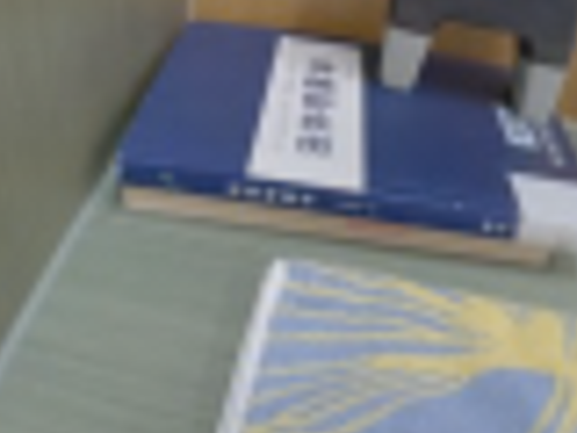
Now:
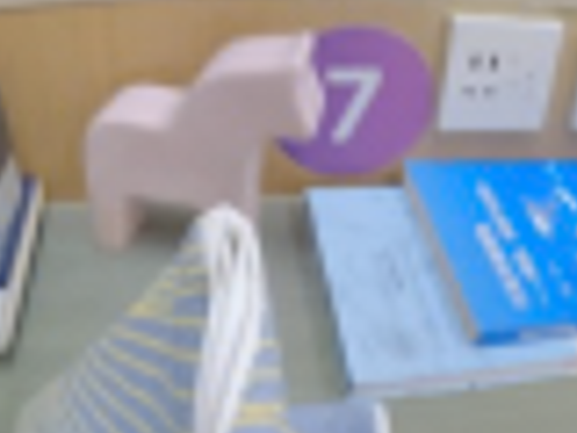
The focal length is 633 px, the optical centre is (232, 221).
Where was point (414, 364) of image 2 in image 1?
out of view
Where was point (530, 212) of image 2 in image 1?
out of view
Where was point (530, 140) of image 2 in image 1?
out of view
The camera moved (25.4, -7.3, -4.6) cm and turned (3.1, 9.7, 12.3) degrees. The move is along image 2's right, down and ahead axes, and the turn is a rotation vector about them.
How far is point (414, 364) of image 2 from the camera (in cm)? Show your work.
In image 1: out of view, so can't triangulate
Estimated depth: about 33.1 cm
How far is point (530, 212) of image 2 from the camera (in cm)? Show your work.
In image 1: out of view, so can't triangulate
Estimated depth: about 41.3 cm
